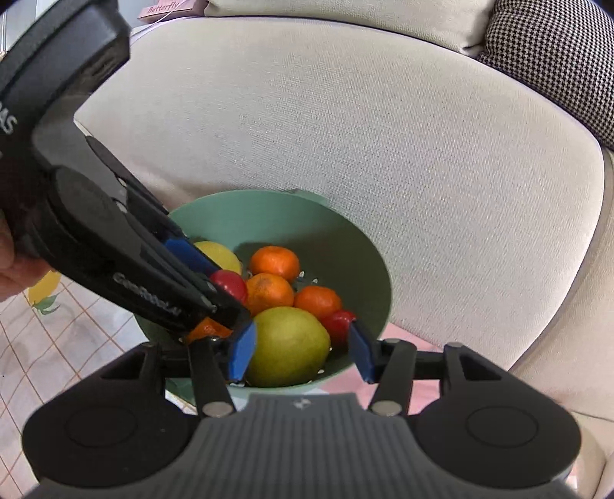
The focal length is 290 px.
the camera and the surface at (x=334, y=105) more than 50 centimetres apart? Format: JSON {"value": false}
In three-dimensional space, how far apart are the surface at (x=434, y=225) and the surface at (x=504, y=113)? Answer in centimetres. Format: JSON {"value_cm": 13.6}
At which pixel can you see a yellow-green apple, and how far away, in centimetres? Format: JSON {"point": [288, 346], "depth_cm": 18.2}
